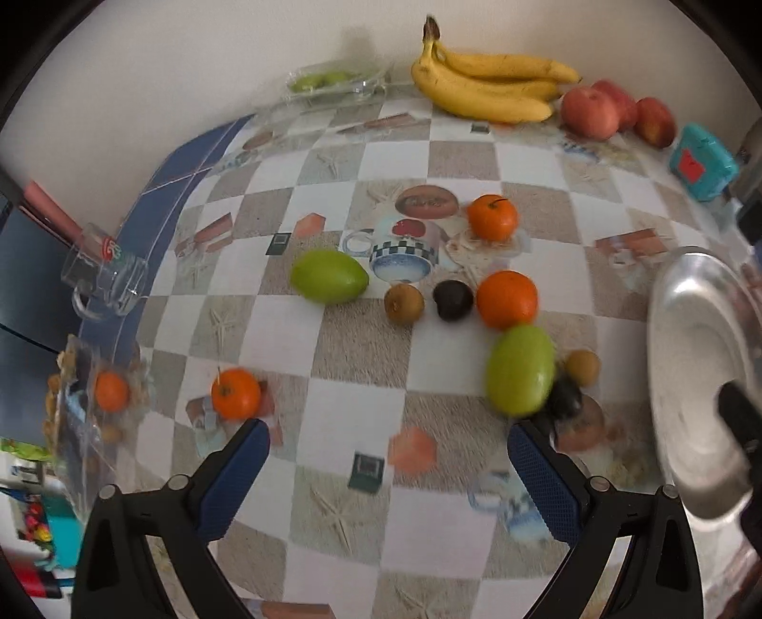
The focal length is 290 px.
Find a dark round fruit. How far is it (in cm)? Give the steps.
Position in the image: (453, 297)
Endpoints: (448, 280), (460, 319)
Span in the image = sqrt((460 - 448)^2 + (319 - 280)^2) = 41 px
Physical span: about 2.6 cm
Distance = focal length * physical span / span in the image = 290 * 2.6 / 41 = 18.4 cm
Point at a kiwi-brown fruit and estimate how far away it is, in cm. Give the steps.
Position in the image: (403, 302)
Endpoints: (404, 283), (404, 324)
Span in the image = 324 - 283 = 41 px
Physical span: about 2.6 cm
Distance = focal length * physical span / span in the image = 290 * 2.6 / 41 = 18.4 cm
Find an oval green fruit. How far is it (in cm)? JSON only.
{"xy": [522, 364], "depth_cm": 13.8}
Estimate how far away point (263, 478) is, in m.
0.177
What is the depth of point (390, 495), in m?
0.160
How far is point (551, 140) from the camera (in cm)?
23.0
